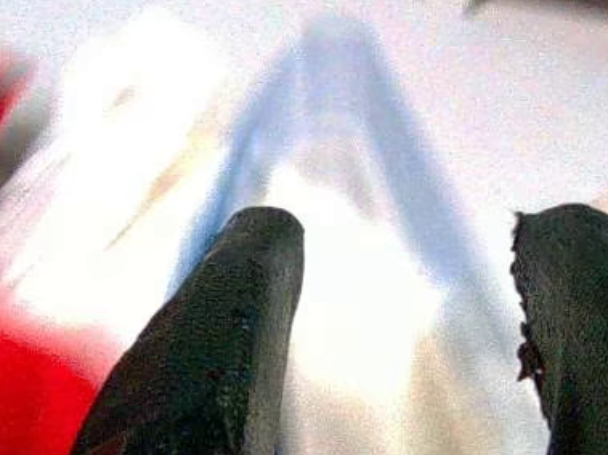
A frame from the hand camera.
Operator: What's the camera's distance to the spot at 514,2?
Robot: 37.4 inches.
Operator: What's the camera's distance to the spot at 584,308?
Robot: 3.0 inches.
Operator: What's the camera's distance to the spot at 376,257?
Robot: 11.9 inches.
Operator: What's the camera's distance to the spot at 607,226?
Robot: 3.3 inches.
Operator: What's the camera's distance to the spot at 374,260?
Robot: 11.9 inches.
